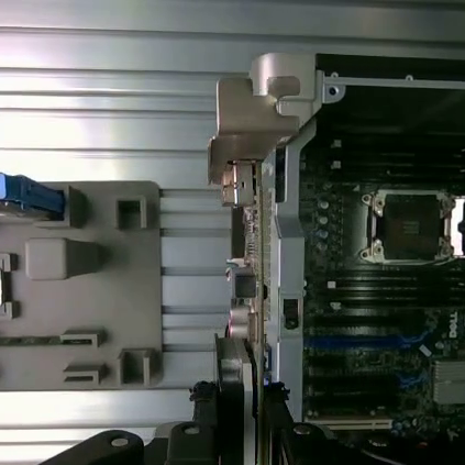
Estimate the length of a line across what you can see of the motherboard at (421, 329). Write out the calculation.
Physical size ≈ 31.0 cm
Endpoints: (419, 435), (426, 136)
Size in pixels = √((426 - 419)² + (435 - 136)²) = 299 px
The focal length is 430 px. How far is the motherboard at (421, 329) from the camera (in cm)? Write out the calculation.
Depth = focal length · physical size / size in pixels = 430 · 31.0 / 299 = 44.6 cm
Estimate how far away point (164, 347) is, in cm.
45.2
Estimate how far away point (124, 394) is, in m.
0.453
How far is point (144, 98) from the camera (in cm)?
44.0
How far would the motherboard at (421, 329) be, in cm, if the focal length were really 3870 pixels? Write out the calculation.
Depth = focal length · physical size / size in pixels = 3870 · 31.0 / 299 = 401.2 cm
